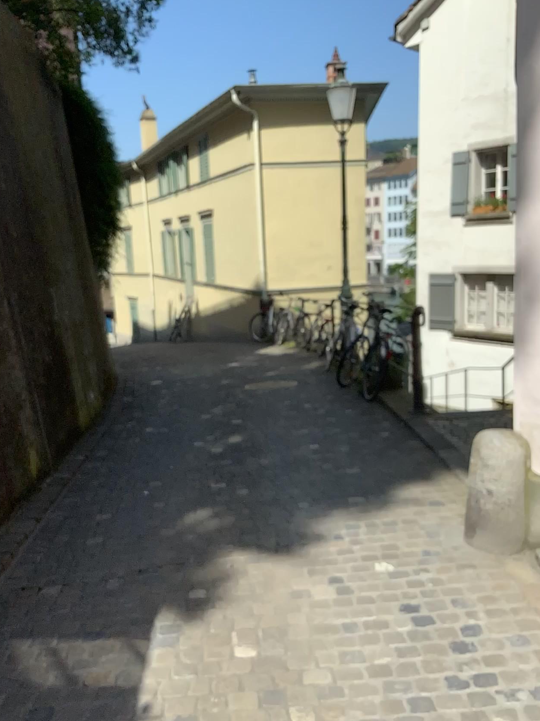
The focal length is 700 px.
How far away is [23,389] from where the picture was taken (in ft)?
15.9

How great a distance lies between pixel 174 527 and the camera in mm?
3907

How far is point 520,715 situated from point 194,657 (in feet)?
3.72

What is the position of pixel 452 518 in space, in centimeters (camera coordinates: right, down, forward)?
(98, 85, 375)

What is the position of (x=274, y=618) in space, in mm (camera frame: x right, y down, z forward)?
(20, 1044, 2801)

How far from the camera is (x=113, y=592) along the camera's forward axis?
124 inches

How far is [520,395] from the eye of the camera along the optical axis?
10.6 ft

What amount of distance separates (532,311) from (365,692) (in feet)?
5.80

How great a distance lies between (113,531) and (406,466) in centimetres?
202

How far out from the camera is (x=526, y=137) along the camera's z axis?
10.1ft

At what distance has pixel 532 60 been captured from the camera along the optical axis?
3.03m

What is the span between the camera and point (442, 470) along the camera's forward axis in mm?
4646

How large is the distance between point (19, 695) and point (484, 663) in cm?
162

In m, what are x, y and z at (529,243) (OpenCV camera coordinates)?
(1.14, -0.51, 3.10)

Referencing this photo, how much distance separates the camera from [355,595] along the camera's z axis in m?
2.94

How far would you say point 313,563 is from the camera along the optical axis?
10.8 feet
